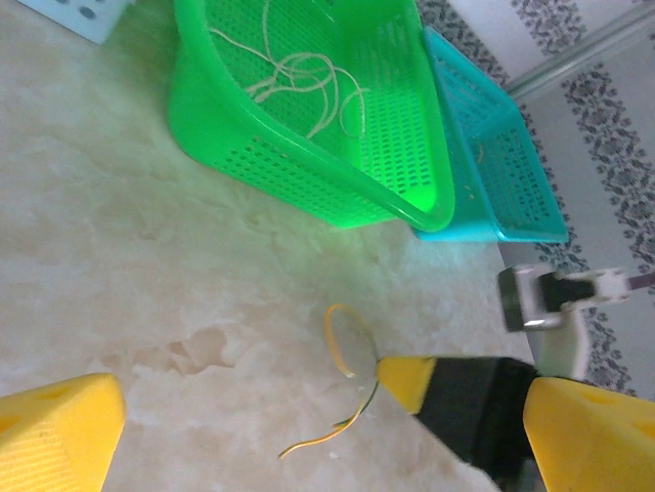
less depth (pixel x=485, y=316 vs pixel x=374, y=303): pixel x=374, y=303
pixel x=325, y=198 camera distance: 308 mm
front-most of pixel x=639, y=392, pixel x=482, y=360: pixel x=482, y=360
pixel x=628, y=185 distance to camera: 651 mm
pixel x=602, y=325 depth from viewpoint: 647 mm
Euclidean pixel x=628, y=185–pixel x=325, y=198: 610 mm
